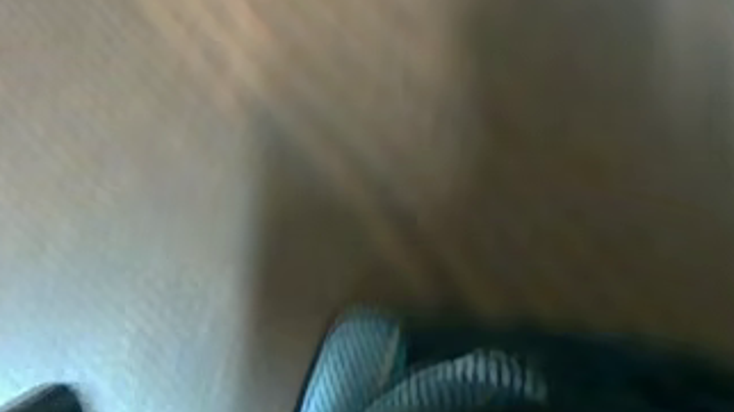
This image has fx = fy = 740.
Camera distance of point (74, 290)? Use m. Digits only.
0.198

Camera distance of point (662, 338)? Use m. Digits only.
0.221

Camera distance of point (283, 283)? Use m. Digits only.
0.206

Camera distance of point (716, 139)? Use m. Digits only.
0.232

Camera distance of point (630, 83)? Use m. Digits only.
0.230

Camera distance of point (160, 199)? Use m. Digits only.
0.204

